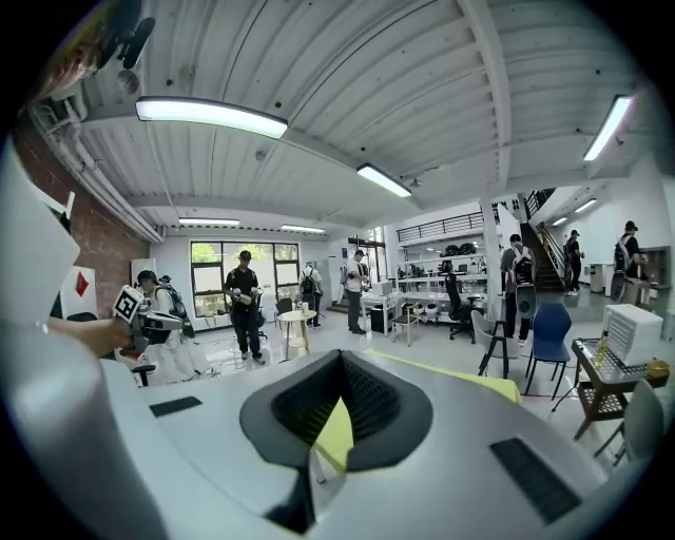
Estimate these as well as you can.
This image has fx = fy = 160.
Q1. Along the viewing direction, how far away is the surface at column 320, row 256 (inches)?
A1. 266.8 in

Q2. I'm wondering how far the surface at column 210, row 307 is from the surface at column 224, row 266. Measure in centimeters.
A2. 147.2 cm

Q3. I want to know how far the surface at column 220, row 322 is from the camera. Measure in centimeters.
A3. 464.1 cm

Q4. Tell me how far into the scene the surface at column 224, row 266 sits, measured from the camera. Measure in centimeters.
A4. 479.4 cm

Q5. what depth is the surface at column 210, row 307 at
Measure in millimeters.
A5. 4478 mm

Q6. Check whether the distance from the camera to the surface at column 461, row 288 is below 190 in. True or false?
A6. true

